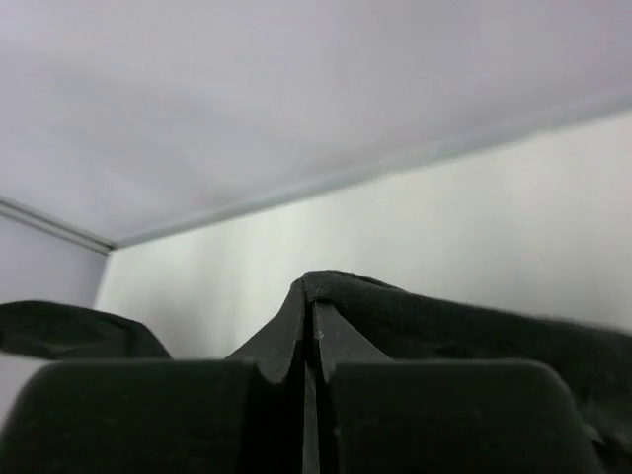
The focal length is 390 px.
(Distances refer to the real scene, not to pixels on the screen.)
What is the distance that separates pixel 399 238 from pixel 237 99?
0.910 ft

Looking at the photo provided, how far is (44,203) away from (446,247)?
762 mm

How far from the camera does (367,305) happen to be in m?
0.133

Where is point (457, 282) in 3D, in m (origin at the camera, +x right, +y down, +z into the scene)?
(0.169, 0.053, 0.454)

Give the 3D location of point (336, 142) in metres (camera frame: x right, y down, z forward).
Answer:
(0.031, -0.134, 0.545)

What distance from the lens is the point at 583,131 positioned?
45.5cm

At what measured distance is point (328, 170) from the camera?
604 mm

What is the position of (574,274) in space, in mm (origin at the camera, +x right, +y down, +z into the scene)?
(269, 37, 396)

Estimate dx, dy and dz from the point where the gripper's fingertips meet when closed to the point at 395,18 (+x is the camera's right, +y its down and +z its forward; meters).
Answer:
(0.082, -0.238, 0.230)

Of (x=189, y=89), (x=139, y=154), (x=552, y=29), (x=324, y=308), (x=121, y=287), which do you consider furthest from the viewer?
(x=121, y=287)

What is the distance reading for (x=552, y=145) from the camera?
0.467m

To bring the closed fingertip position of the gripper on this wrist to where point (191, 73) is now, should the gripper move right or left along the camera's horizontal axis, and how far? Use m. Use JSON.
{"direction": "left", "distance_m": 0.145}

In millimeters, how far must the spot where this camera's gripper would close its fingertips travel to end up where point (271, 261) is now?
480

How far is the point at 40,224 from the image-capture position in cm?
80.0

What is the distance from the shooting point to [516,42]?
39.1 centimetres

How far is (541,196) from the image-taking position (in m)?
0.446

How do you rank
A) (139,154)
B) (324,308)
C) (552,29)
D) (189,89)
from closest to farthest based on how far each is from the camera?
(324,308), (552,29), (189,89), (139,154)

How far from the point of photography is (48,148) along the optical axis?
60.6 cm

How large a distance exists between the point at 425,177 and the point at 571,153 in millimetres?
174

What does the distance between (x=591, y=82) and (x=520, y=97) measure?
7.0 cm

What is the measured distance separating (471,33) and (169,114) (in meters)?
0.381

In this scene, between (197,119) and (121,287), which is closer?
(197,119)

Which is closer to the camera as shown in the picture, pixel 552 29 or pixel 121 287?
pixel 552 29

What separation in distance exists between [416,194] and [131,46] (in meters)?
0.394

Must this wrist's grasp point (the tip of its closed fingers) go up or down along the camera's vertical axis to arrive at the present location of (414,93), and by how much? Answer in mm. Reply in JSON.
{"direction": "up", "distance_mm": 193}

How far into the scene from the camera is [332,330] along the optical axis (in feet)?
0.318

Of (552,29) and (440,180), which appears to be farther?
(440,180)
